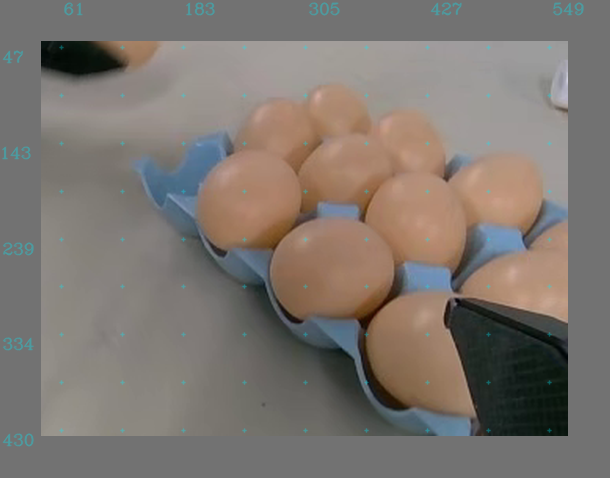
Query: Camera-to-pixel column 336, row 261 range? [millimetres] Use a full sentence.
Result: Seen from the camera, pixel column 336, row 261 lies at a depth of 237 mm.
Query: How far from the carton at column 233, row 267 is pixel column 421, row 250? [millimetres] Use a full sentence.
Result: The segment joining pixel column 421, row 250 and the carton at column 233, row 267 has a length of 79 mm.
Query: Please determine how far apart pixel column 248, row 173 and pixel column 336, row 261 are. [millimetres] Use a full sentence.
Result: A string stretched from pixel column 248, row 173 to pixel column 336, row 261 would measure 60 mm.
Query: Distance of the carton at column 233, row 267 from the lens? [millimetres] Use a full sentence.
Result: Measured from the camera, the carton at column 233, row 267 is 271 mm away.
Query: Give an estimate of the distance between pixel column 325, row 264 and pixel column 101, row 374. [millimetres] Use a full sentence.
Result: Measured point to point, pixel column 325, row 264 and pixel column 101, row 374 are 96 mm apart.
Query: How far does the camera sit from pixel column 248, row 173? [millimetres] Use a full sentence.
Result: The distance between the lens and pixel column 248, row 173 is 268 mm.
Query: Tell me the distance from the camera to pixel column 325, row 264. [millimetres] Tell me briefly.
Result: Pixel column 325, row 264 is at a depth of 236 mm.
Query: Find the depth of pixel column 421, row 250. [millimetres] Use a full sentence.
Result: The camera sees pixel column 421, row 250 at a depth of 266 mm.
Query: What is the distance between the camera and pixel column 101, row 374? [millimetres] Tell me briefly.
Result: Pixel column 101, row 374 is at a depth of 230 mm.
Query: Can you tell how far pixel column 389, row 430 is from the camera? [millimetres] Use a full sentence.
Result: The estimated depth of pixel column 389, row 430 from the camera is 231 mm.
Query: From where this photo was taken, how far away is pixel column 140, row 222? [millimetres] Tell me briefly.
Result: Pixel column 140, row 222 is at a depth of 314 mm.
